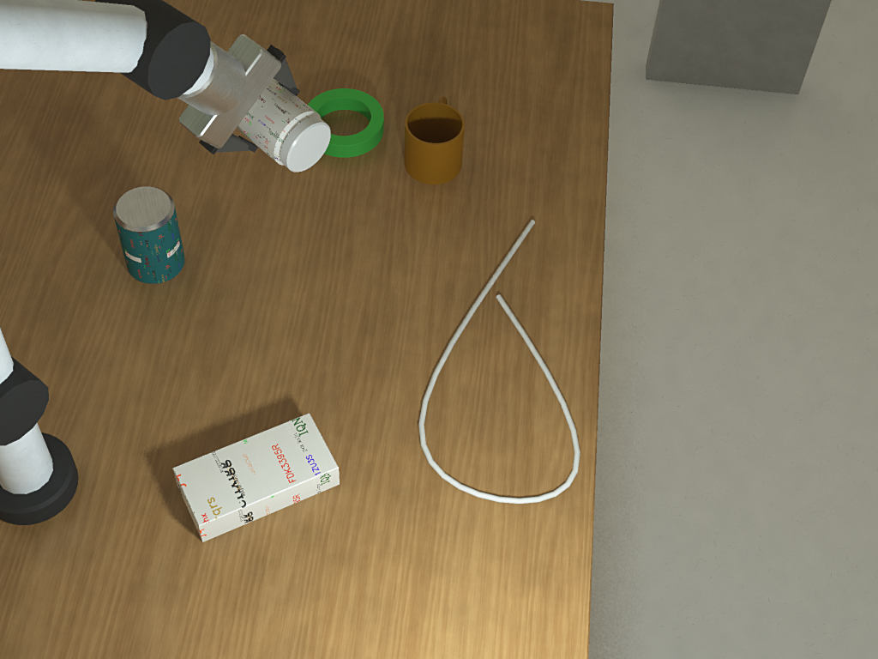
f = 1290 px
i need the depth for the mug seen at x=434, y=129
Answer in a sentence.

From where the picture was taken, the mug seen at x=434, y=129 is about 1.78 m away.

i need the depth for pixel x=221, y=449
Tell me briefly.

The scene depth at pixel x=221, y=449 is 1.46 m.

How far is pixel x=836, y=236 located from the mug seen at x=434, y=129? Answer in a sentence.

Measured in 3D, the distance from pixel x=836, y=236 to the mug seen at x=434, y=129 is 1.36 m.

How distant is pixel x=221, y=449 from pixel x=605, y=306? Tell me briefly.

The straight-line distance between pixel x=605, y=306 and pixel x=221, y=449 is 1.38 m.

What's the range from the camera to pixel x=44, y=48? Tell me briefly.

The scene depth at pixel x=44, y=48 is 1.07 m.

